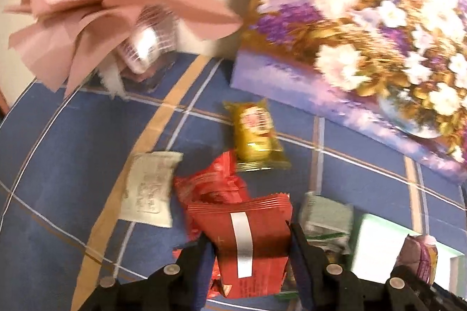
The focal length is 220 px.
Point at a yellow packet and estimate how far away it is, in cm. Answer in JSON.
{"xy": [256, 134], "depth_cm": 24.6}
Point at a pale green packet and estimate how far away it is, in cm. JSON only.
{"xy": [326, 219], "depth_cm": 22.8}
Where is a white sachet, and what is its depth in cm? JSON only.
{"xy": [150, 189], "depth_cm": 21.8}
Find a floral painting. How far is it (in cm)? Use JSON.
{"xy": [391, 38], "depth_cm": 21.1}
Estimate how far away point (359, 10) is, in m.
0.198
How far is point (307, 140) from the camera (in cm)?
31.3
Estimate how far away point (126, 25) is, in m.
0.129
